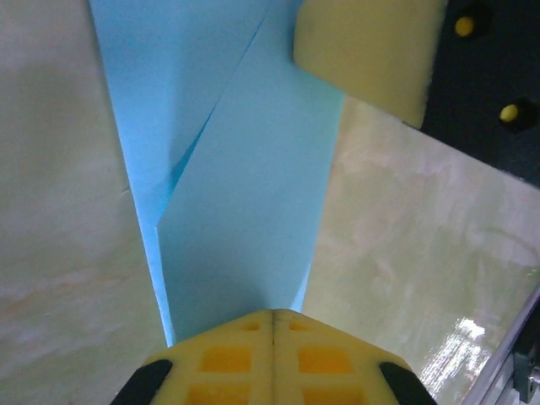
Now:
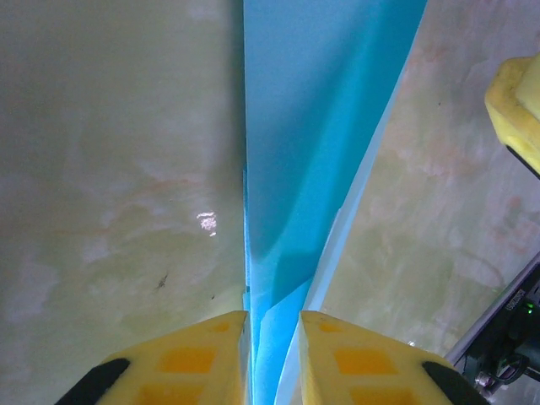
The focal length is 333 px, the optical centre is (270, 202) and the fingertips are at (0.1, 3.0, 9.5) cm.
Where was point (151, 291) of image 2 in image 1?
out of view
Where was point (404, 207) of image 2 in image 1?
[401, 220]
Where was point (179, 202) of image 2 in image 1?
[61, 314]
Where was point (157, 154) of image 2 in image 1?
[5, 265]
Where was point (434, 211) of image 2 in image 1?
[441, 214]
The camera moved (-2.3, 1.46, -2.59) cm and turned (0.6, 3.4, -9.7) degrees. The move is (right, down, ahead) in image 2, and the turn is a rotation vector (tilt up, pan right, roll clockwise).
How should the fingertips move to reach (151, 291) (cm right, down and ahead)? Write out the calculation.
Match in image 1: out of view, so can't triangulate
Estimated depth ≈ 8.8 cm
Right of the camera = (x - centre x) × depth / focal length = (151 - 270) × 8.8 / 333 = -3.1 cm
Down from the camera = (y - centre y) × depth / focal length = (291 - 202) × 8.8 / 333 = 2.4 cm
From the fingertips = (right, down, depth) - fingertips = (-3.1, 2.4, 8.8) - (0.1, 3.0, 9.5) = (-3.2, -0.6, -0.7) cm
If I closed now, would that point be between the fingertips? maybe
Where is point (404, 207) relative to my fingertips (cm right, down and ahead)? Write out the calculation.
Match in image 1: (401, 220)
Lens distortion: small
Corrected for the turn = (401, 220) rotated by (-0.6, -3.4, 9.7) degrees = (374, 243)
Parallax in y = 243 - 207 = 36 px
Pixels from centre = 243 - 202 = 41 px
Depth = (focal length × move down - pixels from centre × move ahead) / parallax = (333 × 1.46 - 41 × (-2.59)) / 36 = (486.18 - (-106.19)) / 36 = 592.37 / 36 = 16.5 cm
Right of the camera = (x - centre x) × depth / focal length = (404 - 270) × 16.5 / 333 = 6.6 cm
Down from the camera = (y - centre y) × depth / focal length = (207 - 202) × 16.5 / 333 = 0.2 cm
From the fingertips = (right, down, depth) - fingertips = (6.6, 0.2, 16.5) - (0.1, 3.0, 9.5) = (6.5, -2.8, 7.0) cm
If I closed now, would that point be between the fingertips? no
